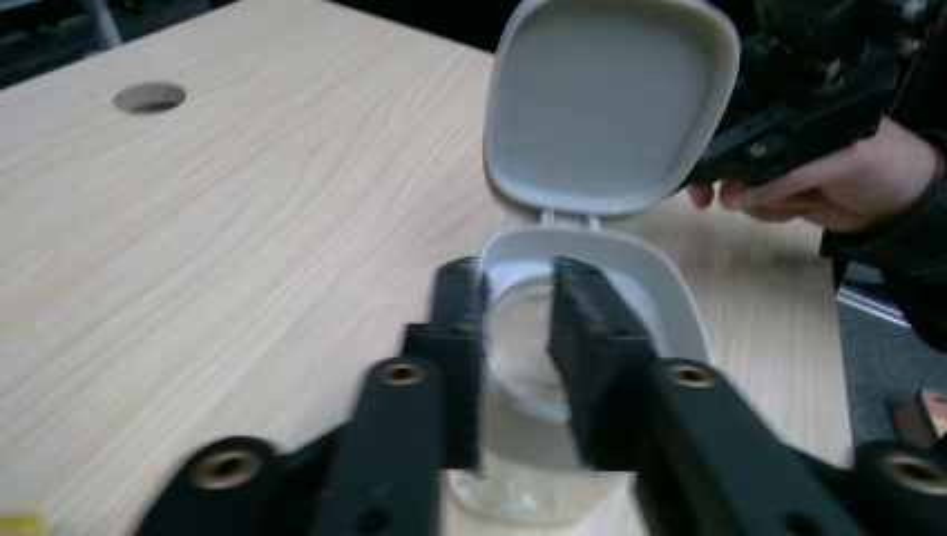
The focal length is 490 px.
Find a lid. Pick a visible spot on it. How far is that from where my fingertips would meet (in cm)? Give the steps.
Where the fingertips would meet: at (515, 300), depth ≈ 11.4 cm
Lid: at (617, 68), depth ≈ 14.9 cm
Ahead = object depth − fingertip depth = 14.9 − 11.4 = 3.5 cm
Right of the fingertips ≈ 3.5 cm
Down from the fingertips ≈ -6.9 cm
Straight-line distance = √(ahead² + right² + down²) = √(3.5² + 3.5² + (-6.9)²) = 8.5 cm
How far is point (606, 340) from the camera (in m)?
0.080
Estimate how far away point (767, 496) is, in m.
0.050
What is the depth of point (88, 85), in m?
0.376
